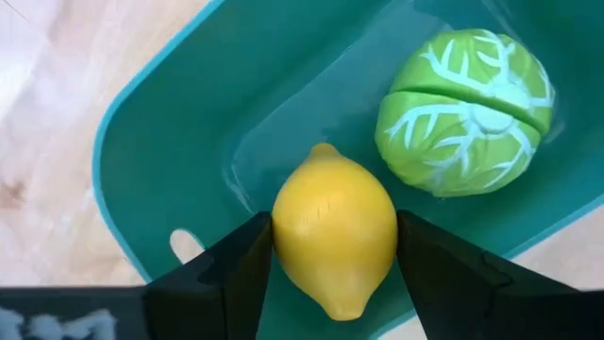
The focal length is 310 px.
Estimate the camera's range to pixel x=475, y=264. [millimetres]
66 millimetres.
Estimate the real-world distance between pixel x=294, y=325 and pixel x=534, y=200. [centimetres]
9.2 centimetres.
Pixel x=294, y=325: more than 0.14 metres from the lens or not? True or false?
False.
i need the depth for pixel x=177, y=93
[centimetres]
10.0 centimetres.
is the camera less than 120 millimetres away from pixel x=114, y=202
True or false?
True.
